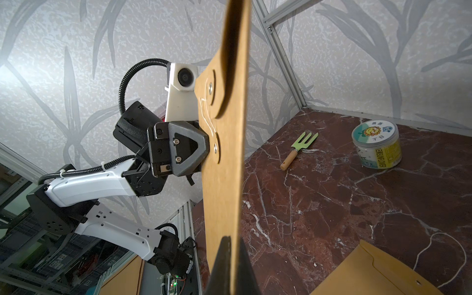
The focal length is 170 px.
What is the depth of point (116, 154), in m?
0.681
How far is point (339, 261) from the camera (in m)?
0.340
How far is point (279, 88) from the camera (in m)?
0.803
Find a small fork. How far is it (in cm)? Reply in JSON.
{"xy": [300, 145], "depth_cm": 62.6}
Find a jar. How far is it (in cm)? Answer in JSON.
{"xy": [375, 144], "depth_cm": 37.4}
